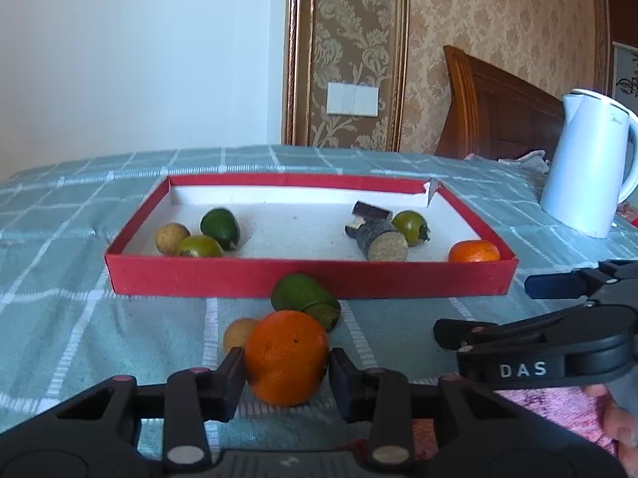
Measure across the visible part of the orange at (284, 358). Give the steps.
Real size ≈ 4.0 cm
Edge pixels: (276, 404), (294, 311)
Size in pixels = √((294 − 276)² + (404 − 311)²) = 95 px
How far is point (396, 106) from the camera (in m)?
0.96
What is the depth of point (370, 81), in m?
0.89
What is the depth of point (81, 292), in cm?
23.1
